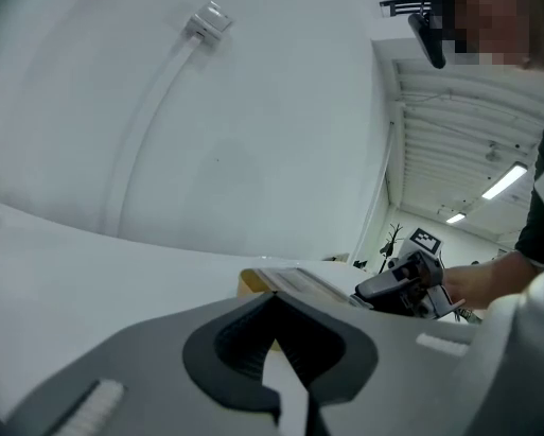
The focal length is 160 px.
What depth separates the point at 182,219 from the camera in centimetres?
36.3

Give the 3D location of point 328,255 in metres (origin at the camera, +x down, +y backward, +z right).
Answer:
(0.282, -1.147, 0.422)

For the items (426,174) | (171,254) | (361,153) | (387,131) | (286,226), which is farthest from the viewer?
(426,174)

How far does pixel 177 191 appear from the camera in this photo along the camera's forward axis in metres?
0.337

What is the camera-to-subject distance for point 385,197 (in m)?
3.764

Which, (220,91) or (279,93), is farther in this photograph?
(279,93)

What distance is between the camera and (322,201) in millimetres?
819

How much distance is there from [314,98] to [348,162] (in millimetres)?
513

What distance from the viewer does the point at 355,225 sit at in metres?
1.480

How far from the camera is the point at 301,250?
82.1cm

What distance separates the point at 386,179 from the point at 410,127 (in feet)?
5.682

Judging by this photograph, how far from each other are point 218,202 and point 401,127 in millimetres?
2606

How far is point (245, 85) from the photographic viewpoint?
35.4cm

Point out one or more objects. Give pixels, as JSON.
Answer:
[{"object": "tray", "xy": [251, 280]}]

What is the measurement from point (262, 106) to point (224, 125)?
14.1cm

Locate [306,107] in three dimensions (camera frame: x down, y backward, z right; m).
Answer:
(-0.425, -0.531, 0.131)

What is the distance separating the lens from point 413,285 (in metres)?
0.185

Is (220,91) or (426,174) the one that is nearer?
(220,91)
